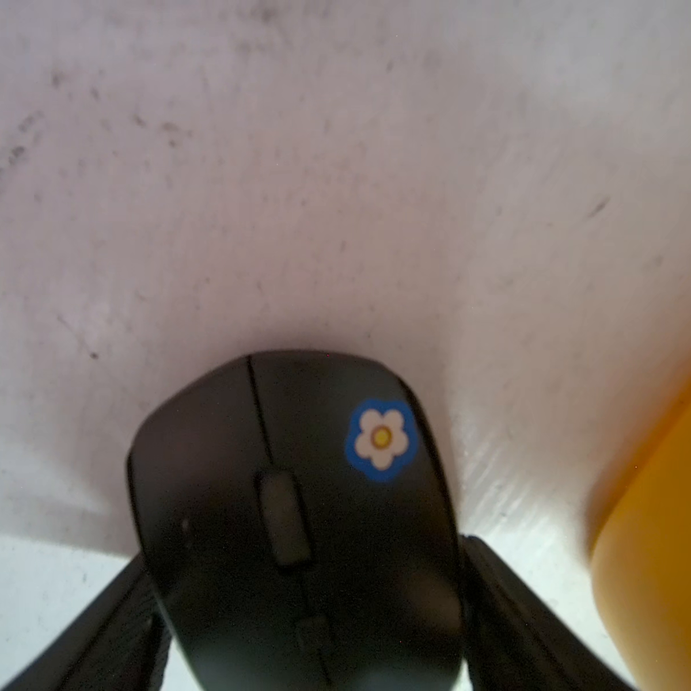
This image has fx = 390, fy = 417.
> my fingertips and the mouse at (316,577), less than 1 centimetre apart?
no
